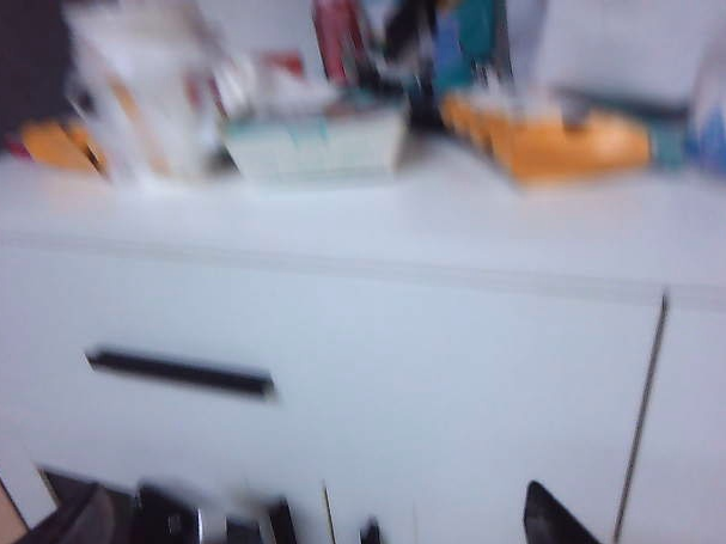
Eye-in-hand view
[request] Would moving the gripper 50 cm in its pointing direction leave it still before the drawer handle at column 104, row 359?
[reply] No.
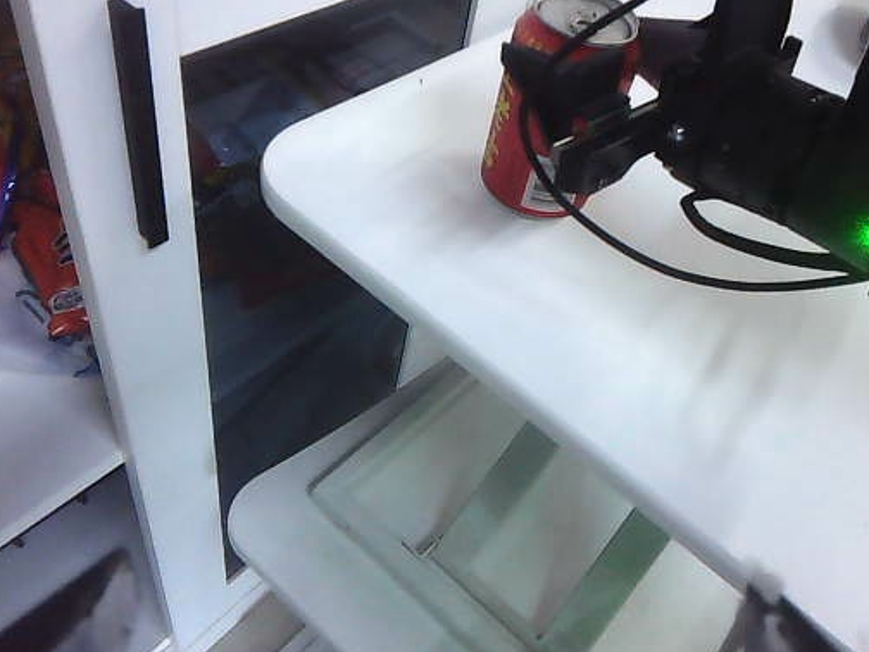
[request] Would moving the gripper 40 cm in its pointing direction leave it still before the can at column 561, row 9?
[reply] No.
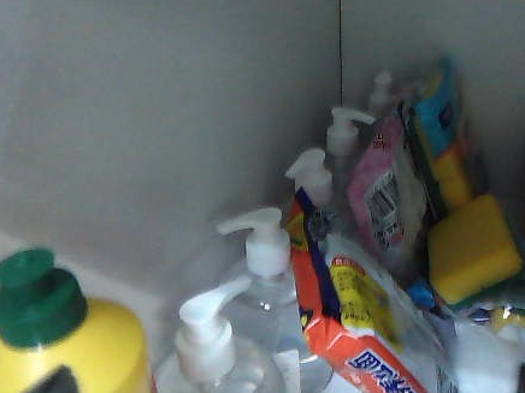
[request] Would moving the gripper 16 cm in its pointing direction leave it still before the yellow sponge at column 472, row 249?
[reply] Yes.
